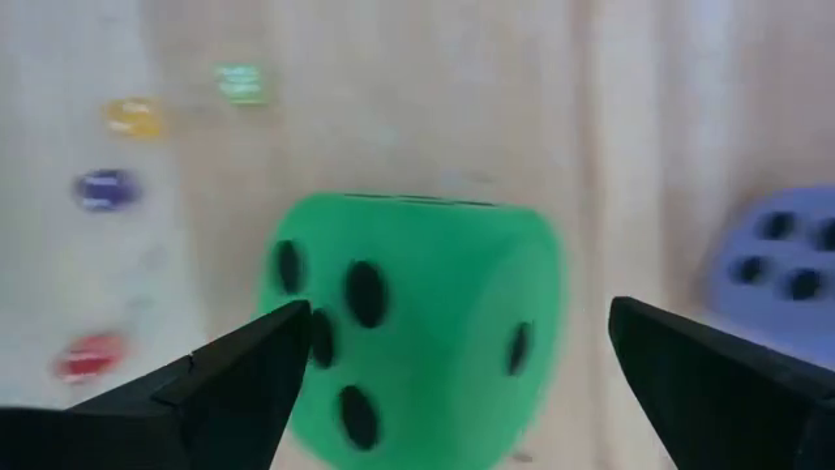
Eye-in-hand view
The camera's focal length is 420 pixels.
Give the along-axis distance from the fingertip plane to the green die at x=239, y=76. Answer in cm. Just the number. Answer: 8.1
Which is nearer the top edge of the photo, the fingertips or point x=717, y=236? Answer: point x=717, y=236
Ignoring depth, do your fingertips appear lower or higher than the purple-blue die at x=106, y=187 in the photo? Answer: lower
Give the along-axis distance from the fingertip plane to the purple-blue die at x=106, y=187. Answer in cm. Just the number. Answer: 6.1
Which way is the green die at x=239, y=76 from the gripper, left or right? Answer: left
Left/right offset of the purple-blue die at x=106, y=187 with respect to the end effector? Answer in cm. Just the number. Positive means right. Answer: -13.2
